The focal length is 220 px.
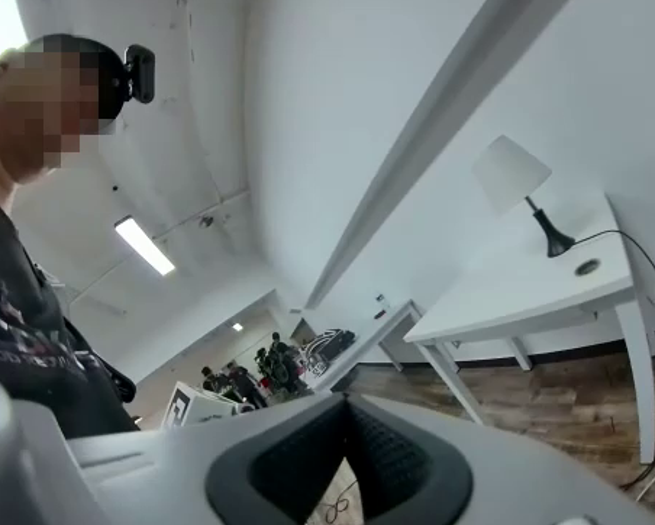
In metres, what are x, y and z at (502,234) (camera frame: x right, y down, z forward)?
(0.801, -0.150, 0.837)

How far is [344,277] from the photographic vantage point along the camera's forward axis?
2328mm

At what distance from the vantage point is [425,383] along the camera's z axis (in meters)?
1.645

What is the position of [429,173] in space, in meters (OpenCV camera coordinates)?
(0.514, -0.469, 1.026)

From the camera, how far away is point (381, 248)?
5.326 feet

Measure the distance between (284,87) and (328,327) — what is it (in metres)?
3.339

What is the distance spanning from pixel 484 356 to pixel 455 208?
105.0 cm

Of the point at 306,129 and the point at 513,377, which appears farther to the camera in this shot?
the point at 306,129

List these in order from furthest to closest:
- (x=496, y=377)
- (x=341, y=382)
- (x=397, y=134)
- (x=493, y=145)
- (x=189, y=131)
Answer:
(x=341, y=382)
(x=189, y=131)
(x=496, y=377)
(x=397, y=134)
(x=493, y=145)

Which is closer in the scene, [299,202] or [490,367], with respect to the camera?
[490,367]

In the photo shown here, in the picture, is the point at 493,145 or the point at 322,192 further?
the point at 322,192

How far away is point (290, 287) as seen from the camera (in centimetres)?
374.0

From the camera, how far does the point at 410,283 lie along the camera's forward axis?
1533mm

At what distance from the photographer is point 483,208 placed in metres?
0.867

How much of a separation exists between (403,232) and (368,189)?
36.4 cm

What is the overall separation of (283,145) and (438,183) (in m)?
1.299

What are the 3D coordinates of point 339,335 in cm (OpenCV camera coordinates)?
(9.4, 58.6, 168.5)

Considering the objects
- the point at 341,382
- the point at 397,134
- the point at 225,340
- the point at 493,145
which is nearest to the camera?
the point at 493,145

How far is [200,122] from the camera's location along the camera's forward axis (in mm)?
1776

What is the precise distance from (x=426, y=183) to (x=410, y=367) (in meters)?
1.921

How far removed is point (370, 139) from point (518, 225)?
2.673 feet

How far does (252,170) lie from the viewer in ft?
8.193

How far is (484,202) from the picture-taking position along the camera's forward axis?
84.9 cm
